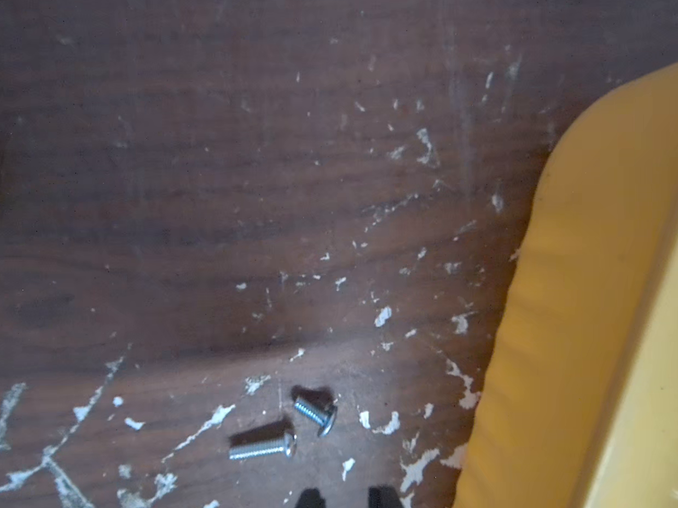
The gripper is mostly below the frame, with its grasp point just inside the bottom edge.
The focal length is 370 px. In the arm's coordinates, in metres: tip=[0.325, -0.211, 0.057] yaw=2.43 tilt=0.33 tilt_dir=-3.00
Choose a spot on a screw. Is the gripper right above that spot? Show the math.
Screw: at (284, 444)
Going straight down, the gripper lands at: (319, 428)
Gap right in the image ≈ -0.011 m
Gap up in the image ≈ -0.010 m
Image right, in the arm's axes = (cos(yaw), sin(yaw)) = (cos(2.43), sin(2.43)) = (-0.757, 0.653)
Image up, in the arm's axes = (-sin(yaw), cos(yaw)) = (-0.653, -0.757)
Move = gap right * image right + gap up * image up = -0.011 * (-0.757, 0.653) + (-0.010) * (-0.653, -0.757) = (0.015, 0.000) m
New position = tip + move = (0.325, -0.211) + (0.015, 0.000) = (0.340, -0.211) m
Length of the move = sqrt(0.015^2 + 0.000^2) = 0.015 m
Lined up (within 0.02 m)? 0.015 < 0.02, so yes
